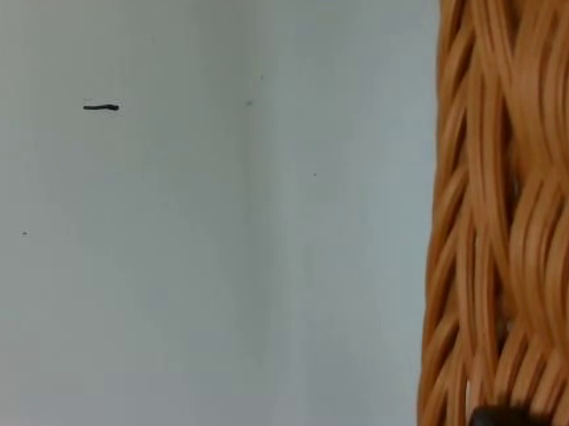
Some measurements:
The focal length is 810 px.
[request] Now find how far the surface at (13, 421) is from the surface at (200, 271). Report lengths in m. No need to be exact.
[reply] 0.09 metres
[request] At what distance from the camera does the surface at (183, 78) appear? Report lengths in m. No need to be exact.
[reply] 0.33 metres
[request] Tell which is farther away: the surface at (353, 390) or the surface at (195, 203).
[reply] The surface at (353, 390)
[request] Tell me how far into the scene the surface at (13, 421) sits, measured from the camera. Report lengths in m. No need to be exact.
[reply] 0.30 metres
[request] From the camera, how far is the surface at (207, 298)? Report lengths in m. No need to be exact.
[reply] 0.34 metres
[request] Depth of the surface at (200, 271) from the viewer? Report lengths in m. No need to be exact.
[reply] 0.34 metres
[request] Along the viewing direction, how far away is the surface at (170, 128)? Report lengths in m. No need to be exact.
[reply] 0.33 metres
